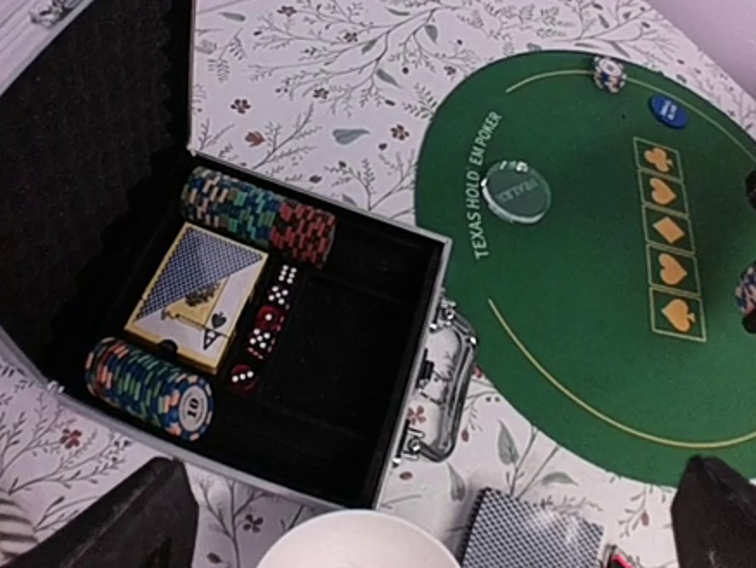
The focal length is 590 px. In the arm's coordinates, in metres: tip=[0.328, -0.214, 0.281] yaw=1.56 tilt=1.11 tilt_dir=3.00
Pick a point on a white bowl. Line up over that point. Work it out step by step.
White bowl: pixel (352, 565)
Going straight down, the gripper lands at: (324, 552)
Gap right in the picture: about 0.018 m
Gap up in the picture: about -0.005 m
Picture right, in the arm's axes = (cos(yaw), sin(yaw)) = (cos(1.56), sin(1.56)) = (0.011, 1.000)
Picture up, in the arm's axes = (-sin(yaw), cos(yaw)) = (-1.000, 0.011)
Move = gap right * picture right + gap up * picture up = 0.018 * (0.011, 1.000) + (-0.005) * (-1.000, 0.011) = (0.005, 0.018) m
Goal = tip + move = (0.328, -0.214) + (0.005, 0.018) = (0.333, -0.196) m
Distance to move = sqrt(0.005^2 + 0.018^2) = 0.019 m
Lined up before moving (within 0.02 m)? 0.019 < 0.02, so yes
